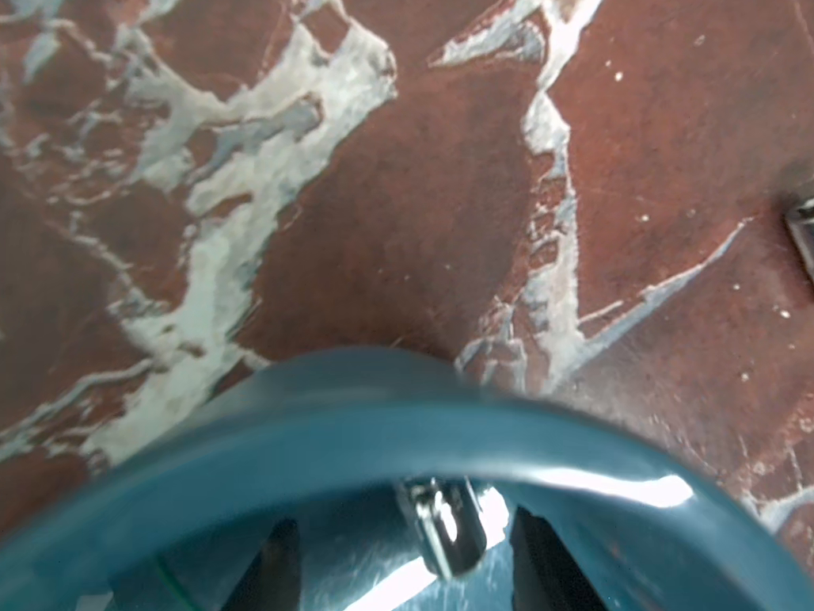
Input: Could you tell me how far to the left or right the socket seen at (x=444, y=528) is from the fingers (cm)? Answer in a sentence.
Output: The side offset from the fingertips to the socket seen at (x=444, y=528) works out to 0.6 cm to the right.
Input: Give the lateral move that would center the gripper on the storage box seen at (x=351, y=423). Use cm. Answer in a sentence.
Output: Measured sideways from the fingers, the position of the storage box seen at (x=351, y=423) is 0.5 cm to the left.
Input: In the picture from the camera on the wrist, what's the up/down difference between the storage box seen at (x=351, y=423) and the gripper's direction line (cm)? Answer in a sentence.
Output: Relative to where the jaws point in the wrist view, the storage box seen at (x=351, y=423) is 5.7 cm up.
